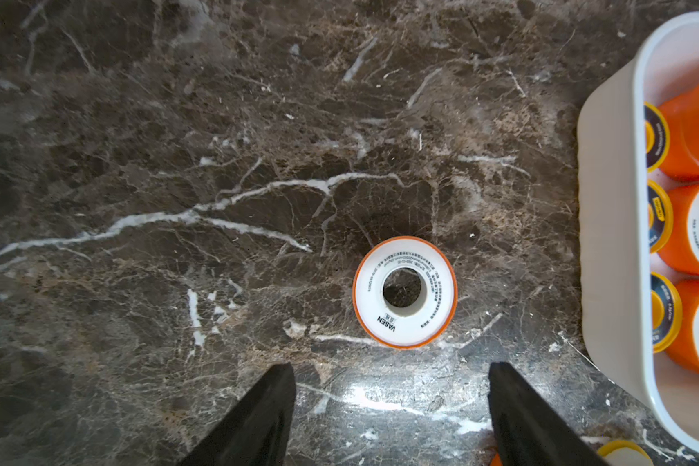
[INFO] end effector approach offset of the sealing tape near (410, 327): 0.08 metres
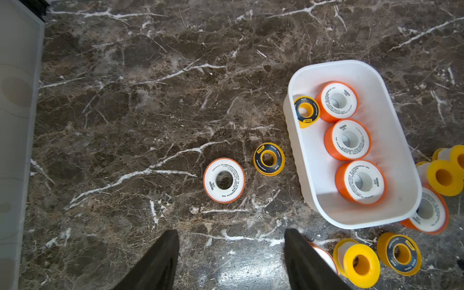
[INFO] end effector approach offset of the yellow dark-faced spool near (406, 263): 0.09 metres
